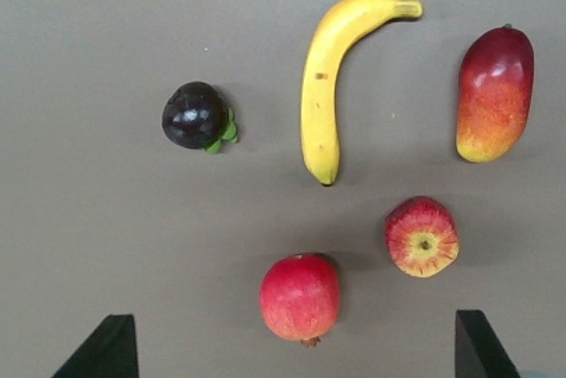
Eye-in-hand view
Q: Is the apple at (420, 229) closer to the image's left edge than to its right edge?
(A) yes
(B) no
A: B
Q: To push the apple away from the gripper, which side of it should your hand go on, left or right, as seen from the camera?
(A) left
(B) right
A: A
